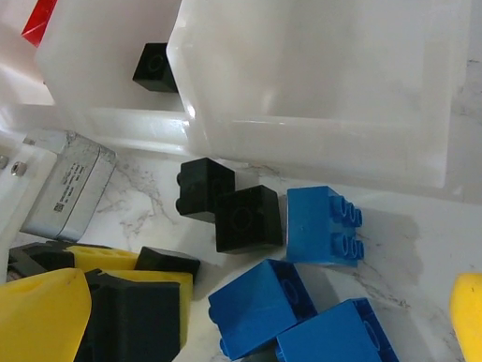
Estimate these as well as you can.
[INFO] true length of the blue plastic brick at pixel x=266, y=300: 46 mm
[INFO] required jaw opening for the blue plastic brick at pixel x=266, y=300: 31 mm
